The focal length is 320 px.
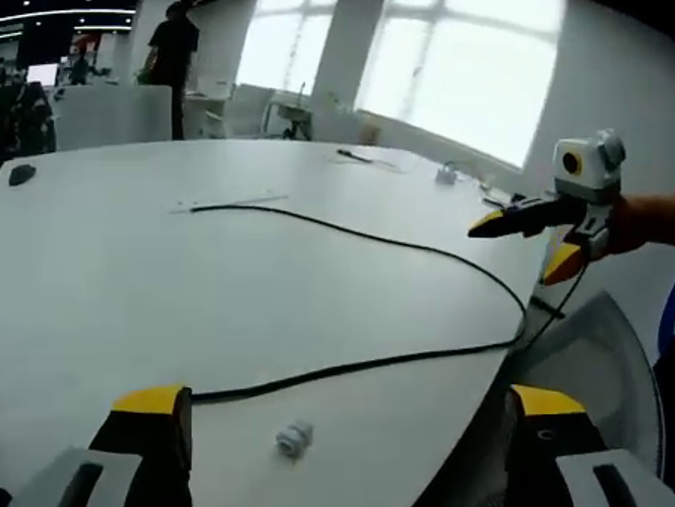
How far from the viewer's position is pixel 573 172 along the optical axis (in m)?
0.266

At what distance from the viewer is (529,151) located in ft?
6.798

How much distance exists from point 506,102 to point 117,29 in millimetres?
7700

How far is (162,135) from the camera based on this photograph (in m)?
1.029

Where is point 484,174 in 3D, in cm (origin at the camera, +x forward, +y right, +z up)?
(236.4, 120.9, 65.6)

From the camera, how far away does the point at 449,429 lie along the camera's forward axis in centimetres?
28.0

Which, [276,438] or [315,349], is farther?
[315,349]

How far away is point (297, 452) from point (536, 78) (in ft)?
9.031

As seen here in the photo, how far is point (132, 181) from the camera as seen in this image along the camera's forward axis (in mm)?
632

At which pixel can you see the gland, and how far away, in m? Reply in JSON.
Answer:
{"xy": [294, 440], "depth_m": 0.229}

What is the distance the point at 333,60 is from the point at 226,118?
1.394m

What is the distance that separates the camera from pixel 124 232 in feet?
1.466

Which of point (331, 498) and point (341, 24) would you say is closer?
point (331, 498)

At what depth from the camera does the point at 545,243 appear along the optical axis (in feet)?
3.493

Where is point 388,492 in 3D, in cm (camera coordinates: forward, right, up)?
(20.9, 4.1, -20.3)

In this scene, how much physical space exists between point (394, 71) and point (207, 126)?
2.000 m

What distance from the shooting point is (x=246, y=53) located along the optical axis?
4.254 meters

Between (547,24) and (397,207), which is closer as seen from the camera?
(397,207)
